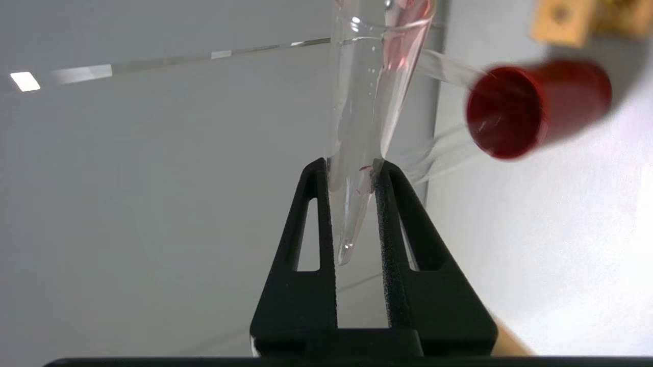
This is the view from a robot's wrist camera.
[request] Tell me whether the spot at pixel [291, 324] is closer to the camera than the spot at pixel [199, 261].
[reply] Yes
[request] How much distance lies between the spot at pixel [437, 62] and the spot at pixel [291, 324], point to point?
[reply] approx 462 millimeters
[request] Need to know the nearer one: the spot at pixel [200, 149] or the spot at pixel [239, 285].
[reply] The spot at pixel [200, 149], I think.
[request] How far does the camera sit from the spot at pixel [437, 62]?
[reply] Maybe 455 millimeters.
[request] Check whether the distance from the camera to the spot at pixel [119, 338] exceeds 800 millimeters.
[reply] No
